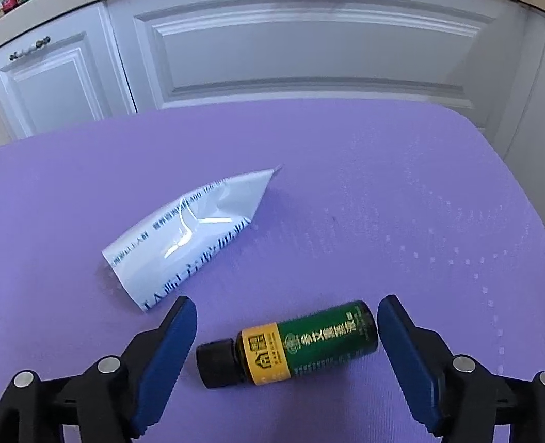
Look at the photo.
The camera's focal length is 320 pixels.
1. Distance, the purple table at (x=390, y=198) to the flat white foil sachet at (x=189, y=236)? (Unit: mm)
Around 118 mm, point to point.
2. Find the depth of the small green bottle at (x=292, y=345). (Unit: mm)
Depth: 110 mm.
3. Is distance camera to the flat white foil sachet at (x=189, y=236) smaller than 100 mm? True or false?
False
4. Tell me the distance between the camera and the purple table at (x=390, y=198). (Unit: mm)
Maybe 183 mm.
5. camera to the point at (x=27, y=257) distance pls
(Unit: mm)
That's 173 mm.
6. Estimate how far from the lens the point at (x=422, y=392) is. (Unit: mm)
Its depth is about 68 mm.
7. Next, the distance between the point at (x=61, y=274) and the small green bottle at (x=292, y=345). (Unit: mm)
147 mm
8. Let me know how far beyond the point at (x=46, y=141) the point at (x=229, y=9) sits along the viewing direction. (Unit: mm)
It's 167 mm farther away.
